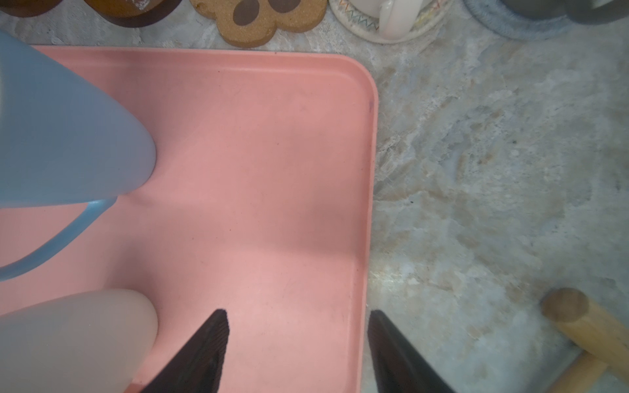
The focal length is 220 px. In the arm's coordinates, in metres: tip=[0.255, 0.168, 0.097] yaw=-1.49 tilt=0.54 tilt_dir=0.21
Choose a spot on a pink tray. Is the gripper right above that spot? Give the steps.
Pink tray: at (241, 232)
Spot straight below the gripper: (309, 271)
Error right in the image: about -0.058 m
Error up in the image: about 0.029 m
Image right, in the arm's axes = (cos(yaw), sin(yaw)) = (cos(-1.49), sin(-1.49)) = (0.081, -0.997)
Image up, in the arm's axes = (-sin(yaw), cos(yaw)) = (0.997, 0.081)
Move = error right * image right + error up * image up = -0.058 * (0.081, -0.997) + 0.029 * (0.997, 0.081) = (0.024, 0.060) m
Target = tip + move = (0.255, 0.168) + (0.024, 0.060) = (0.279, 0.228) m
Length of the move = sqrt(0.024^2 + 0.060^2) = 0.065 m
Lined up (within 0.02 m)? 0.065 >= 0.02, so no
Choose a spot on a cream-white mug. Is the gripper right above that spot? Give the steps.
Cream-white mug: at (396, 12)
Spot straight below the gripper: (309, 271)
Error right in the image: about 0.052 m
Error up in the image: about 0.153 m
Image right, in the arm's axes = (cos(yaw), sin(yaw)) = (cos(-1.49), sin(-1.49)) = (0.081, -0.997)
Image up, in the arm's axes = (-sin(yaw), cos(yaw)) = (0.997, 0.081)
Move = error right * image right + error up * image up = 0.052 * (0.081, -0.997) + 0.153 * (0.997, 0.081) = (0.157, -0.039) m
Target = tip + move = (0.255, 0.168) + (0.157, -0.039) = (0.412, 0.129) m
Length of the move = sqrt(0.157^2 + (-0.039)^2) = 0.162 m
Lined up (within 0.02 m)? 0.162 >= 0.02, so no
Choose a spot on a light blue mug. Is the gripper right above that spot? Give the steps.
Light blue mug: at (77, 149)
Spot straight below the gripper: (309, 271)
Error right in the image: about -0.126 m
Error up in the image: about 0.075 m
Image right, in the arm's axes = (cos(yaw), sin(yaw)) = (cos(-1.49), sin(-1.49)) = (0.081, -0.997)
Image up, in the arm's axes = (-sin(yaw), cos(yaw)) = (0.997, 0.081)
Move = error right * image right + error up * image up = -0.126 * (0.081, -0.997) + 0.075 * (0.997, 0.081) = (0.065, 0.132) m
Target = tip + move = (0.255, 0.168) + (0.065, 0.132) = (0.320, 0.300) m
Length of the move = sqrt(0.065^2 + 0.132^2) = 0.147 m
Lined up (within 0.02 m)? 0.147 >= 0.02, so no
